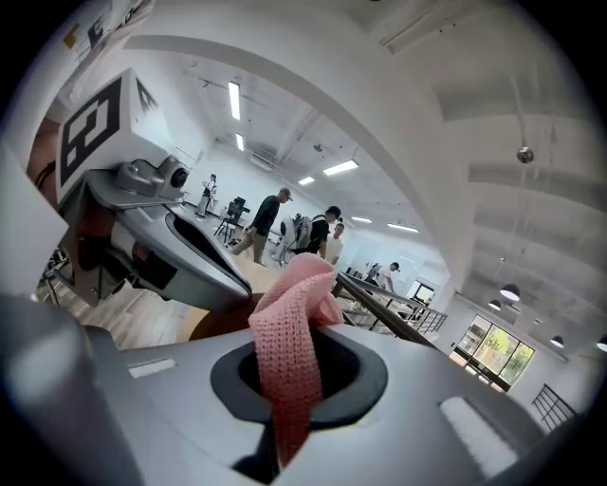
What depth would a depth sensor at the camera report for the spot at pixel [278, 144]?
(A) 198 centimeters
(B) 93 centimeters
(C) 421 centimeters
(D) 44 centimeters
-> (C)
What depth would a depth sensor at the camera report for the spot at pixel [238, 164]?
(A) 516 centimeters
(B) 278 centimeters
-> (A)
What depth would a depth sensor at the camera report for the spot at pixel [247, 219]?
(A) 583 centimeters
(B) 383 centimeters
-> (A)
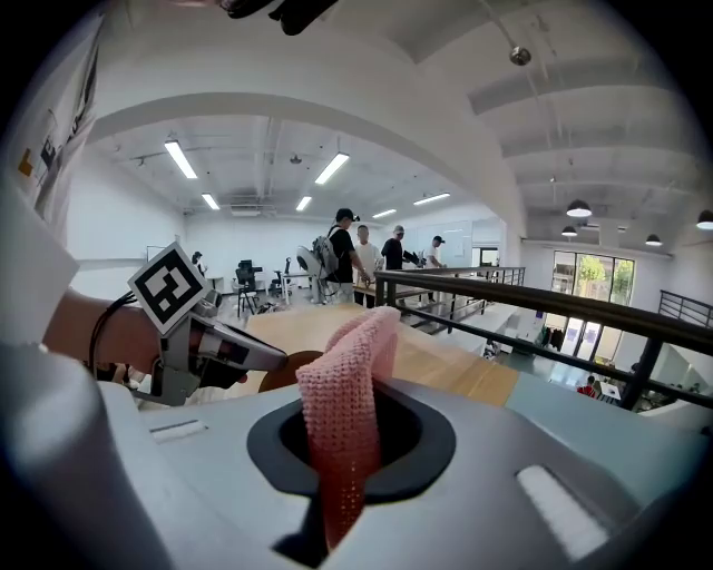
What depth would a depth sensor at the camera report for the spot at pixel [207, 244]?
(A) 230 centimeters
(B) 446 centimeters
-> (B)
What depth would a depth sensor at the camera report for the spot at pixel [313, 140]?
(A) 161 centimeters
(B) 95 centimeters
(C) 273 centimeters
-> (C)
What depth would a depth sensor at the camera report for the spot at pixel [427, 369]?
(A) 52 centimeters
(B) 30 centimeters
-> (A)
